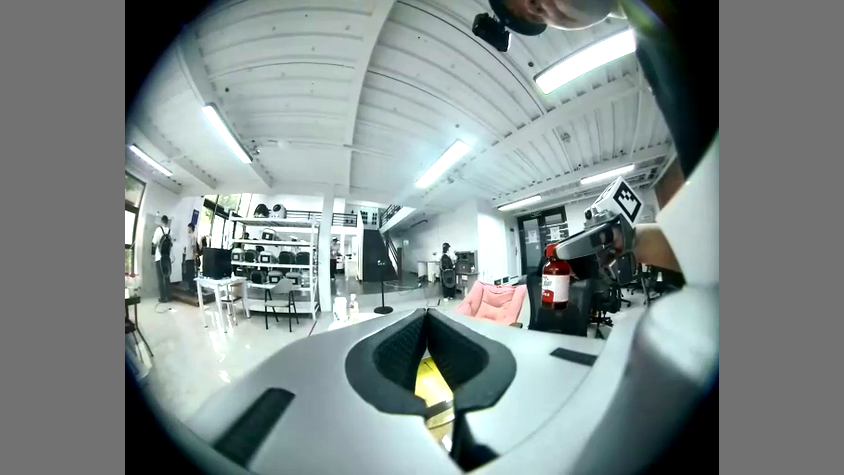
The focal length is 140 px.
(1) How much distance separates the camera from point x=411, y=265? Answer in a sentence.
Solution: Relative to the camera, point x=411, y=265 sits at a depth of 20.1 feet.
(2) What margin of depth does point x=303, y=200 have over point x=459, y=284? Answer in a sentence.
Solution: Seen from the camera, point x=303, y=200 lies further off than point x=459, y=284 by about 5.8 feet.
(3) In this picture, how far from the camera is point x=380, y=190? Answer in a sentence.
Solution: Relative to the camera, point x=380, y=190 sits at a depth of 11.3 feet.
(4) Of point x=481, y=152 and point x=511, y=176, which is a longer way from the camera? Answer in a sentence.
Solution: From the camera's viewpoint, the farther of point x=481, y=152 and point x=511, y=176 is point x=511, y=176.
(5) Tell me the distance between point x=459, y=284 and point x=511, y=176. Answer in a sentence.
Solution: A straight line from point x=459, y=284 to point x=511, y=176 would be 10.5 feet long.
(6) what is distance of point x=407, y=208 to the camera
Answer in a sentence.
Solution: Point x=407, y=208 has a depth from the camera of 15.1 feet.
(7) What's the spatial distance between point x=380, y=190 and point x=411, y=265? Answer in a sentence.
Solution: distance from point x=380, y=190 to point x=411, y=265 is roughly 11.9 feet
